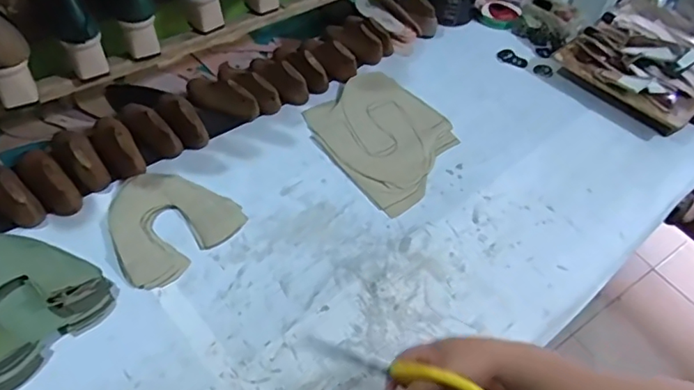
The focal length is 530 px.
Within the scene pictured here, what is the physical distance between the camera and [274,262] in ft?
2.440

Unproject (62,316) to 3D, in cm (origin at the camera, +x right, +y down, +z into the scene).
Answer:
(-34.4, 14.7, 64.7)

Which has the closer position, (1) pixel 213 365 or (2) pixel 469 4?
(1) pixel 213 365

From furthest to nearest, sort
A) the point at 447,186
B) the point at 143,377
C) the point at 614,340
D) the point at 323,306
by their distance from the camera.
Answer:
the point at 614,340, the point at 447,186, the point at 323,306, the point at 143,377

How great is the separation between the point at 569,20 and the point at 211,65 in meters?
0.787

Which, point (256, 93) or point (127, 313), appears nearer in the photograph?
point (127, 313)

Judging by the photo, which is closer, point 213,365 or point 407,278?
point 213,365

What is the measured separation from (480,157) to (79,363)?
64.6cm

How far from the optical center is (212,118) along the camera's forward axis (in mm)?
922

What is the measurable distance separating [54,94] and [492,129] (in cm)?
68.7

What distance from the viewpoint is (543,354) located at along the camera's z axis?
49.0 cm

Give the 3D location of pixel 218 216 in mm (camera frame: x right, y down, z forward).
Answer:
(-187, 32, 776)

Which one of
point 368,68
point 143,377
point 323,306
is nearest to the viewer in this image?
point 143,377

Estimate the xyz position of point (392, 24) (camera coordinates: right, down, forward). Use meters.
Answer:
(0.093, -0.349, 1.090)

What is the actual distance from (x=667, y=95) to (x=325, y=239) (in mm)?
682

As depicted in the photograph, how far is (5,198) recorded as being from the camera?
2.352ft

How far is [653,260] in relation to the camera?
5.538 feet

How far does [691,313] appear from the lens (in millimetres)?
1628

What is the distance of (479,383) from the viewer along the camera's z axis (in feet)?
1.694

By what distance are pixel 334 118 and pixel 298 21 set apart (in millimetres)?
465

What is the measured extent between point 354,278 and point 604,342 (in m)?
1.195

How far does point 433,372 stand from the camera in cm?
52.3

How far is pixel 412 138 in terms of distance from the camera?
2.943 feet
